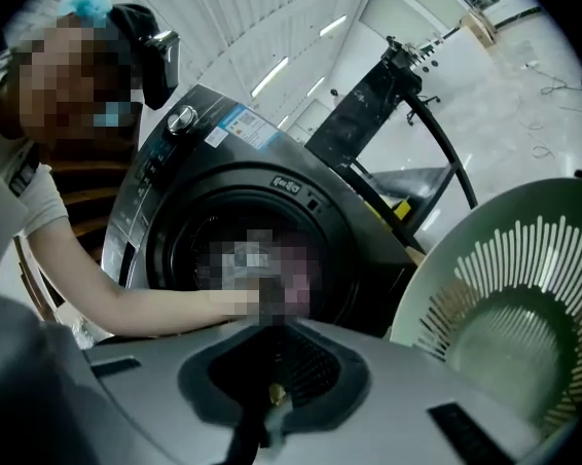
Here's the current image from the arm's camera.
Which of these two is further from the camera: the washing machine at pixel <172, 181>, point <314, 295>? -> Point <314, 295>.
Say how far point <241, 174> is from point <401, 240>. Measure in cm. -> About 64.6 centimeters.
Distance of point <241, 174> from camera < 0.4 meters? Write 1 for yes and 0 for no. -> 1
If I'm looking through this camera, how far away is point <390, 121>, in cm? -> About 279.1 centimeters.
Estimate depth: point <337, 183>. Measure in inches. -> About 12.2 inches.
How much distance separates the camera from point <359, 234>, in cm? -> About 33.4 centimeters.
